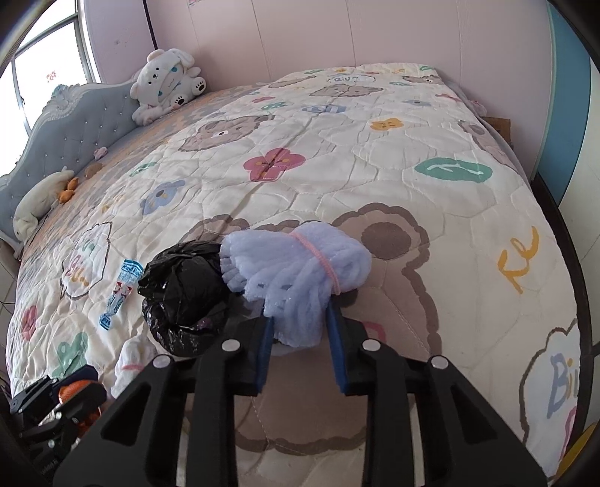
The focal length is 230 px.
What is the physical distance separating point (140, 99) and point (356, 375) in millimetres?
2118

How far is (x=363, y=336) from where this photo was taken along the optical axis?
0.086 meters

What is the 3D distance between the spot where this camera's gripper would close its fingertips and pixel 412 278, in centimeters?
7.5

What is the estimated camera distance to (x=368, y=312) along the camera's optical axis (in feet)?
0.431

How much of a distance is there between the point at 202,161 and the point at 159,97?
1678 millimetres

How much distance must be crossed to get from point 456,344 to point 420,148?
10.05 inches

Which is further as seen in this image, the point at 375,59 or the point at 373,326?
the point at 375,59

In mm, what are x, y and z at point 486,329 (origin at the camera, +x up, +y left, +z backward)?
(-55, -119, -104)

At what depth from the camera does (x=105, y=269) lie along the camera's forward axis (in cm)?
21.3

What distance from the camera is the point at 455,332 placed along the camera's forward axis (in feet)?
0.361

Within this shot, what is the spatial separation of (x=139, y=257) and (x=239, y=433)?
21.2 cm

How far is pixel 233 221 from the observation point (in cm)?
21.9

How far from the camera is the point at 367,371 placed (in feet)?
0.222

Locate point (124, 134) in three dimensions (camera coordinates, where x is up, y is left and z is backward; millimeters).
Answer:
(886, 1441, -1298)

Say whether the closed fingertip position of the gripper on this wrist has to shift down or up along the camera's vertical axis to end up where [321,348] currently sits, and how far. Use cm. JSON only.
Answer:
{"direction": "down", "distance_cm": 2.4}

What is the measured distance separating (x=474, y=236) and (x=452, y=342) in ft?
0.320

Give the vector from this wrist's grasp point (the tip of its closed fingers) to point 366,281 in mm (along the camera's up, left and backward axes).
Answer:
(11, -42, -17)

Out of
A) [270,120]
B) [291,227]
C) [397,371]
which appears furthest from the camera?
[270,120]

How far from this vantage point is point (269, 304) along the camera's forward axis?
10.5 centimetres

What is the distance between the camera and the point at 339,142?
31.1 cm

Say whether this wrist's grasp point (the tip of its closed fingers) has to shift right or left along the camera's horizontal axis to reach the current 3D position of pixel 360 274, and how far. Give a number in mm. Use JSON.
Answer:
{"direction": "right", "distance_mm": 31}

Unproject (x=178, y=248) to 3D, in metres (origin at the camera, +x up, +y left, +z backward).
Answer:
(-0.004, 0.085, -0.143)

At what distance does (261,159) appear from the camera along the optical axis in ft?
1.022

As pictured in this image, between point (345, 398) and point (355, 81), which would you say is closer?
point (345, 398)

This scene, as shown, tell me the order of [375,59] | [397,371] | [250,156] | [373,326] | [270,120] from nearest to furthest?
[397,371], [373,326], [250,156], [270,120], [375,59]

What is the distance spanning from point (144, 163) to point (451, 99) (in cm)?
87.7
